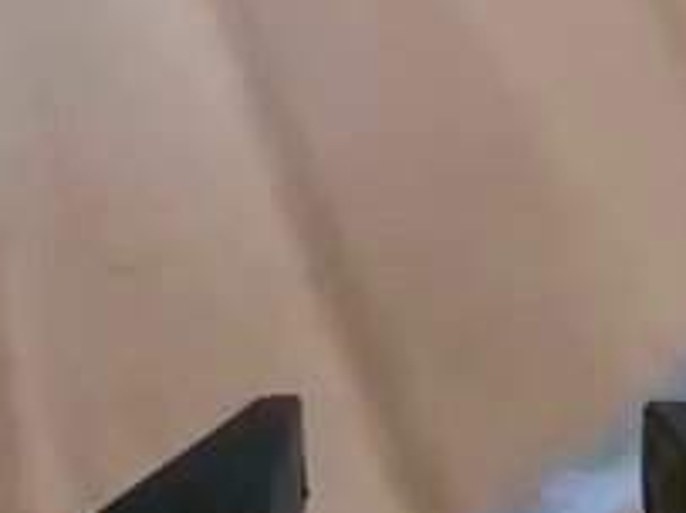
how far away is the point at (217, 102) from the point at (326, 210)
[A] 0.01 m [B] 0.07 m [C] 0.03 m [D] 0.02 m
-> C
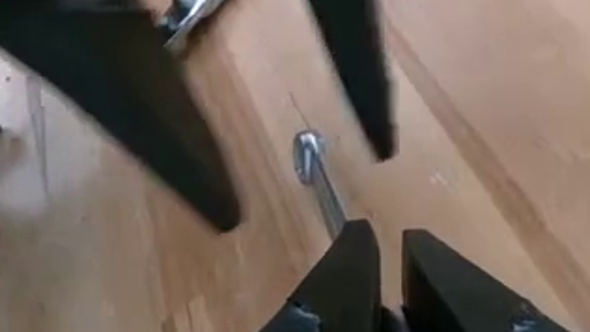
how far away is the point at (322, 228) from the point at (252, 178)
[A] 0.06 m [B] 0.03 m [C] 0.02 m
-> B
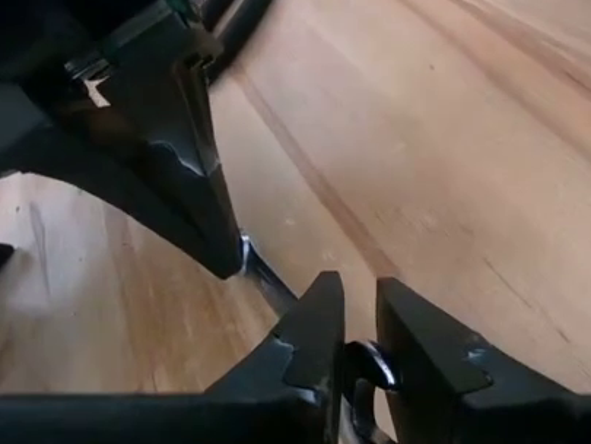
how far away is the point at (393, 159) from the point at (120, 225)
[A] 0.02 m [B] 0.12 m [C] 0.06 m [D] 0.03 m
-> B
